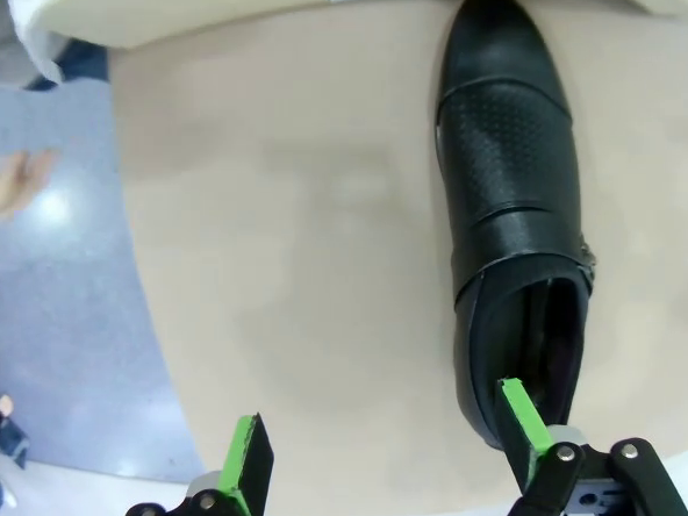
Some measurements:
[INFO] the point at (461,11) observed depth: 0.215m.
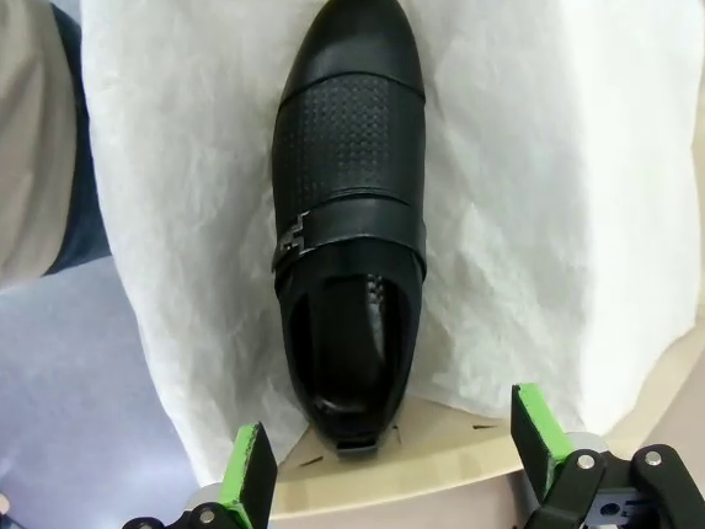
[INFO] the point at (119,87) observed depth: 0.162m.
